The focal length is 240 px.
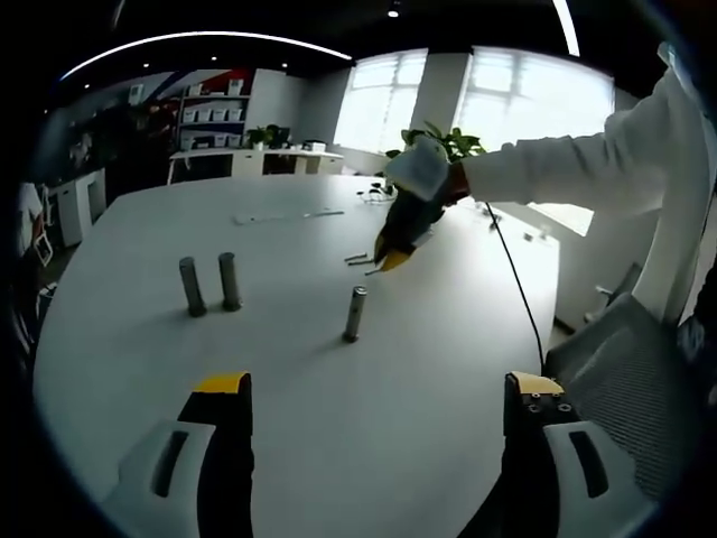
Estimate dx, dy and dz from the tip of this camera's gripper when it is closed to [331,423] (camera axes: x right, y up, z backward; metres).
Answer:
(-0.037, -0.060, -0.045)

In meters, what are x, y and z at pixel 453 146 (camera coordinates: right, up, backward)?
(0.307, 0.493, -0.789)

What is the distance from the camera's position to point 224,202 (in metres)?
0.54

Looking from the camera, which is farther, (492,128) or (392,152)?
(492,128)

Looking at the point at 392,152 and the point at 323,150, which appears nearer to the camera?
the point at 392,152

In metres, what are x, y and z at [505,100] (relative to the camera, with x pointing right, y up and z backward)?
(1.458, 1.915, -1.795)

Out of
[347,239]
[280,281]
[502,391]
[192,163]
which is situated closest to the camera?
[502,391]

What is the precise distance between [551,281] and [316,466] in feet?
2.44

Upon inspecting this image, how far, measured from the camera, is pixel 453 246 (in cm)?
59.3

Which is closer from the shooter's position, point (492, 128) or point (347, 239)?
point (347, 239)

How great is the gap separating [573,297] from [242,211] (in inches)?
104.26

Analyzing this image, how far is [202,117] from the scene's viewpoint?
9.700 ft

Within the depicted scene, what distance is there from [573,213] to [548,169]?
2306 mm

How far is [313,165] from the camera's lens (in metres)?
3.10

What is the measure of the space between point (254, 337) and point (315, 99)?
18.300 ft

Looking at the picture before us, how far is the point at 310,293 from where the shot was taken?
0.30 metres

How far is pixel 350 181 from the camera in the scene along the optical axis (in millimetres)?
1145

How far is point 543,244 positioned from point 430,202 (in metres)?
1.16

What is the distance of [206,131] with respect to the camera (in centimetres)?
321.7

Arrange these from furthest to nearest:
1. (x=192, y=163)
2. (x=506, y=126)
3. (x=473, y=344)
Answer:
(x=192, y=163) > (x=506, y=126) > (x=473, y=344)

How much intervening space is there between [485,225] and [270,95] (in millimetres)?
5369

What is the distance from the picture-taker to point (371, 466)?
0.13m

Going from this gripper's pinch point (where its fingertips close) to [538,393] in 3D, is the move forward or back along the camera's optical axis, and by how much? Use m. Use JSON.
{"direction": "back", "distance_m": 0.041}

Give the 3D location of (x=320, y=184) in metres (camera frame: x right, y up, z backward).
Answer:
(-0.218, 0.373, -0.926)

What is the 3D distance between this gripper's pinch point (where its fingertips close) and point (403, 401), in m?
0.10

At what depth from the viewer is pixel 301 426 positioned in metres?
0.15

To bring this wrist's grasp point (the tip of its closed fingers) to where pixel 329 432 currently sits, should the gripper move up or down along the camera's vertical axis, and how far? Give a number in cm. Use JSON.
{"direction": "down", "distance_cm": 6.4}
